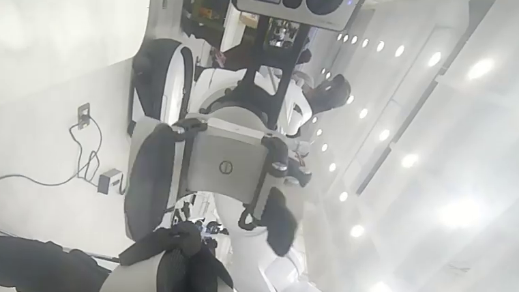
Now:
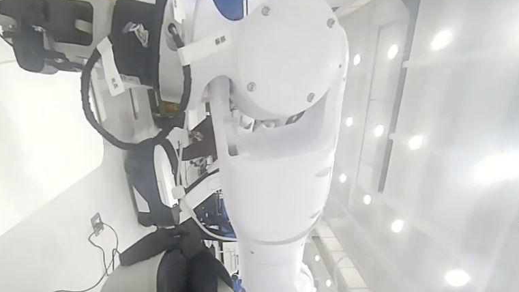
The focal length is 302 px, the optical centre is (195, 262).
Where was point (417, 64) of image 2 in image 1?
[448, 83]
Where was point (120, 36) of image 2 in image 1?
out of view
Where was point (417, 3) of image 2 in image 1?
[480, 18]
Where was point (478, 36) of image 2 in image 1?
[511, 81]
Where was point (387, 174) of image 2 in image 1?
[370, 180]
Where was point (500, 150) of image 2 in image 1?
[470, 198]
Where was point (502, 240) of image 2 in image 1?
[430, 275]
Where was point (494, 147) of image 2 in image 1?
[467, 194]
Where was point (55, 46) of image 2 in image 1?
out of view
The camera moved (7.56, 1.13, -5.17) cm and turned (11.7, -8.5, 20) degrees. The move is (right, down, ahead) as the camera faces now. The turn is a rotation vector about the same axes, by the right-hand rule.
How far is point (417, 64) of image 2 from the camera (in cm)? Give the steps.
Match in image 1: (448, 83)
Lens distortion: small
Without the rotation = (448, 83) rotated by (-11.7, 8.5, -20) degrees = (424, 62)
Disparity in x = 424 - 417 = 7 px, too small to triangulate
Depth by eye: about 468.5 cm
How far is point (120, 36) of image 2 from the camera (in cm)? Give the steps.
Match in image 1: out of view, so can't triangulate
Depth by eye: about 22.2 cm
